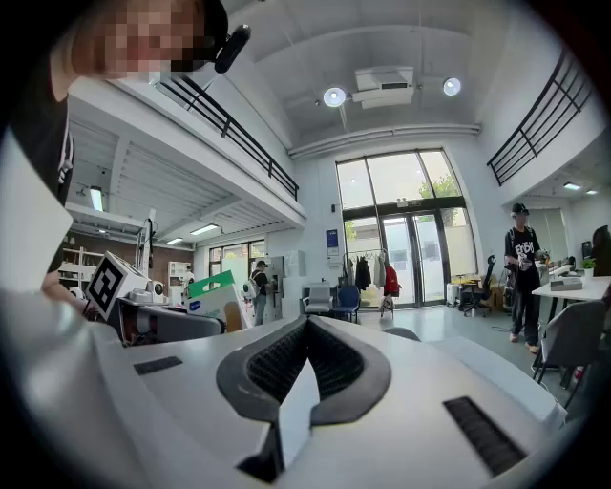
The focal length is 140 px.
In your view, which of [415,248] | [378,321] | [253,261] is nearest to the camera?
[378,321]

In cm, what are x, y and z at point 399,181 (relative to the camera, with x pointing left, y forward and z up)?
(-263.0, 359.0, 184.1)

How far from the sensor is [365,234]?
146.83 inches

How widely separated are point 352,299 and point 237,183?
2.859m

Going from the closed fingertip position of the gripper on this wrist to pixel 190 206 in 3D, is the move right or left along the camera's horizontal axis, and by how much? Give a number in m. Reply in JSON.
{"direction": "left", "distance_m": 2.708}

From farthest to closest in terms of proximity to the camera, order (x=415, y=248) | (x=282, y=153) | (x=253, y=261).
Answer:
(x=253, y=261)
(x=282, y=153)
(x=415, y=248)

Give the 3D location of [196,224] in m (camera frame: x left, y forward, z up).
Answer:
(3.212, 3.461, 0.576)

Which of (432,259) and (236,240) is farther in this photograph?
(236,240)

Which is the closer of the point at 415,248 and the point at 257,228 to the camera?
the point at 415,248

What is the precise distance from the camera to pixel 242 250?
4.925 metres

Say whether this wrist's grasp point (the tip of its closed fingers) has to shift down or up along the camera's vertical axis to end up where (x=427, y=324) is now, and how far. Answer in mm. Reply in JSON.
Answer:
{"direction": "down", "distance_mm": 1475}

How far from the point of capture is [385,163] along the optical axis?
3.827 m

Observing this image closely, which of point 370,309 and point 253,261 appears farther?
point 253,261

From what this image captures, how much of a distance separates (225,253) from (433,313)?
265.64 inches

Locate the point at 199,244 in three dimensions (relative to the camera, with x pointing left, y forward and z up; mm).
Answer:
(4769, 5351, 8)

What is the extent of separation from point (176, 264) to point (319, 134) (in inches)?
286.27

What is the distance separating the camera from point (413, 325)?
221.8 centimetres

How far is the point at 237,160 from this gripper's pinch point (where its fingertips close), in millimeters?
2345

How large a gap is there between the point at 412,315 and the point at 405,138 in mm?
5024

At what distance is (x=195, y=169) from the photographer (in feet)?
4.648

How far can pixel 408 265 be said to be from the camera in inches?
128.12

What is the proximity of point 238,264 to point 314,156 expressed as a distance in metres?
4.616

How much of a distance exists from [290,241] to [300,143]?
11.128 feet

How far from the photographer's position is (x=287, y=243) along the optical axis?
4114mm

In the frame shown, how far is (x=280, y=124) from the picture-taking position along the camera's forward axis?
3476 millimetres

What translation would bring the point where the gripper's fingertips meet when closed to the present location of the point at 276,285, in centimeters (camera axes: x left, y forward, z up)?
(85.9, 357.4, -100.6)

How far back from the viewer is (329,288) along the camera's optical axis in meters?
2.998
